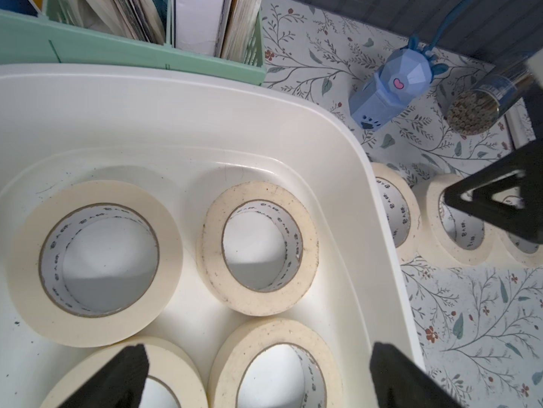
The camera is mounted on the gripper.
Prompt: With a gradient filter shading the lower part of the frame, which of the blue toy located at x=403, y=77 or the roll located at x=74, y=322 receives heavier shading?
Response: the roll

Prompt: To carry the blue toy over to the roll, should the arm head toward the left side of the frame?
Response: yes

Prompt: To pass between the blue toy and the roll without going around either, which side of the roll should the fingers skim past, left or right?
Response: right

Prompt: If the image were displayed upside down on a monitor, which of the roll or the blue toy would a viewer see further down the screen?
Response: the blue toy

